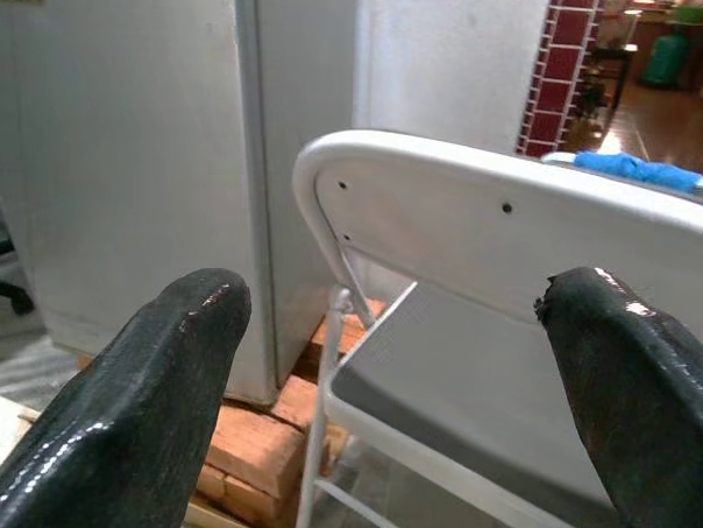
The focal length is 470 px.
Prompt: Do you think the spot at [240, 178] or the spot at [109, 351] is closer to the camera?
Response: The spot at [109, 351], by the look of it.

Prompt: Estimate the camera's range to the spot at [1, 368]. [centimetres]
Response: Somewhere near 108.9 cm.

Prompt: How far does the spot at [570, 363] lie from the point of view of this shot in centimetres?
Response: Depth: 9.0 cm.

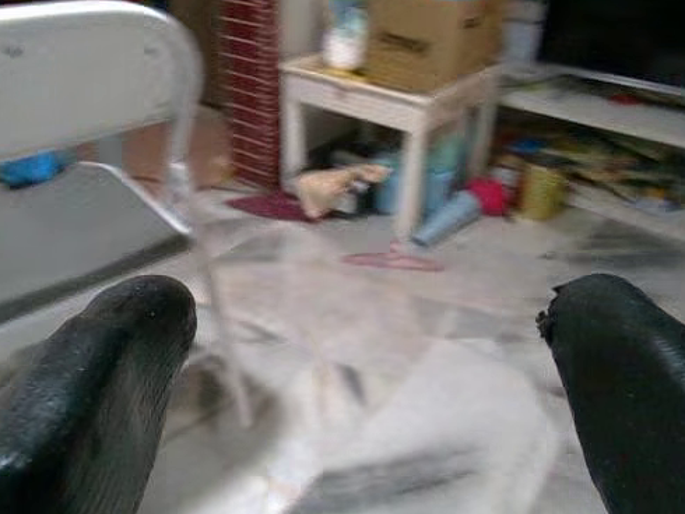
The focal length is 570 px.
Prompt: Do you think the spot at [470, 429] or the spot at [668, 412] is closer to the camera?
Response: The spot at [668, 412], by the look of it.

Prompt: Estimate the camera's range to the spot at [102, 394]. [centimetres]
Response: Somewhere near 6.4 cm.

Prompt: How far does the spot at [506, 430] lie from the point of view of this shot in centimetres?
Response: Depth: 101.6 cm.

